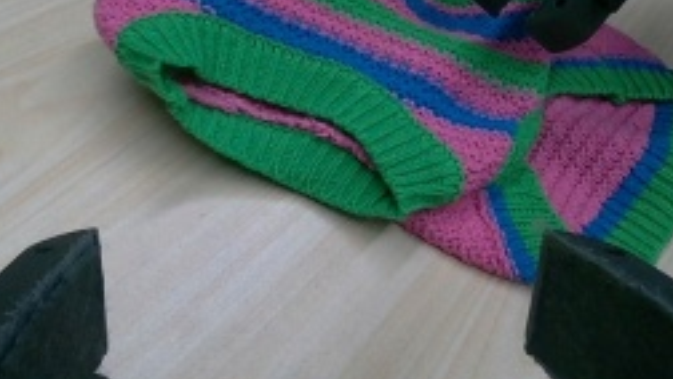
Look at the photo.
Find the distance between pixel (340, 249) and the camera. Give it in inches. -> Maybe 7.2 inches.
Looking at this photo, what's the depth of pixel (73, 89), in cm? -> 20.5 centimeters or so.
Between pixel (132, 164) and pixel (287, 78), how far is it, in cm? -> Somewhere around 6.0 centimeters.
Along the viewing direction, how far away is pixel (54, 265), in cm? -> Somewhere near 7.8 centimeters.
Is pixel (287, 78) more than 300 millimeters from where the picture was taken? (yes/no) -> no
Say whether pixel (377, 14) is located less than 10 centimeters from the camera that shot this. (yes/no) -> no
